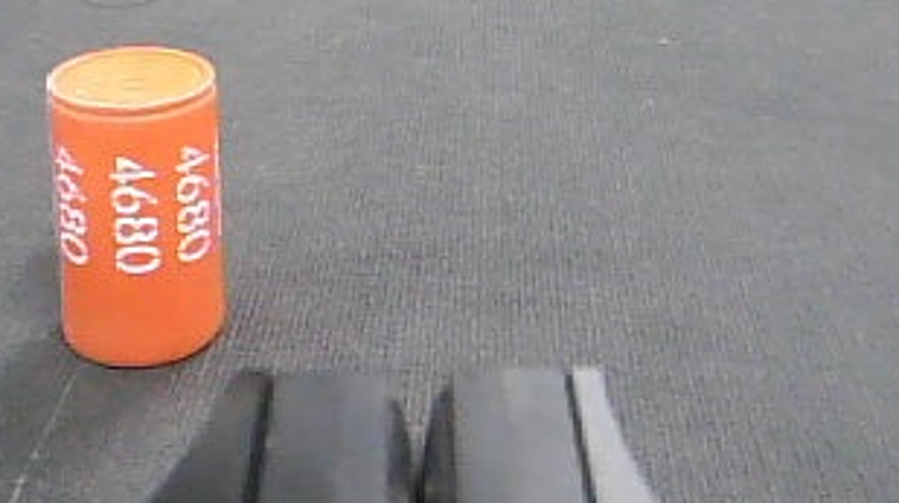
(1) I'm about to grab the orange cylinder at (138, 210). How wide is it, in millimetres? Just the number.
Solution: 44
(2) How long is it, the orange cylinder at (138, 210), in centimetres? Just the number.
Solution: 9.0
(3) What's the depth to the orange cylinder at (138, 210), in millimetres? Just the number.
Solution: 386
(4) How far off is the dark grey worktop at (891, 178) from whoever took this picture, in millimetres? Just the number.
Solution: 538
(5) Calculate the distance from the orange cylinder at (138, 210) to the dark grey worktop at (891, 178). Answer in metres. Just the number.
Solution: 0.294
